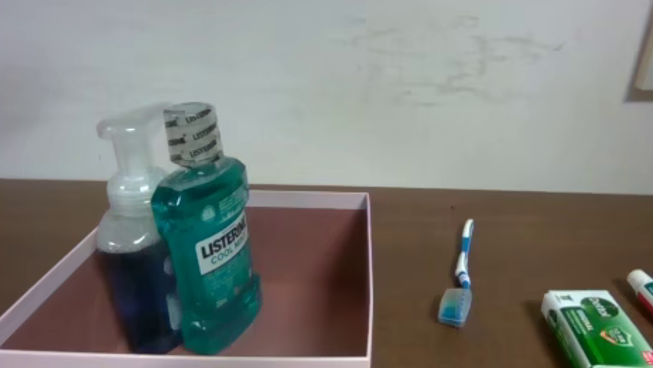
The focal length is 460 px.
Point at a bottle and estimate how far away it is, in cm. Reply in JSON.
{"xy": [201, 196], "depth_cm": 28.5}
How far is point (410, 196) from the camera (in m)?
0.606
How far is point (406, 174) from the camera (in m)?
0.623
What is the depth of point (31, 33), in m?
0.540
